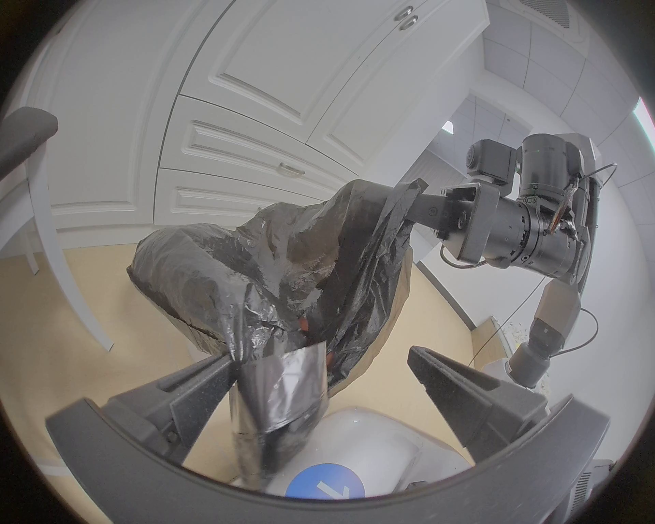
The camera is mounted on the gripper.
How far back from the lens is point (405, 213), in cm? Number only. 12.5
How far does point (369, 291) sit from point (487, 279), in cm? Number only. 228.1
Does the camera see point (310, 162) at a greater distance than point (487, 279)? No.
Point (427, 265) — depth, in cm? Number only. 204.9
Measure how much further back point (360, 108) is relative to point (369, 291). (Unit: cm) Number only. 35.2
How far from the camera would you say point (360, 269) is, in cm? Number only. 14.7
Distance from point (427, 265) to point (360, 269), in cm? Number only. 226.4
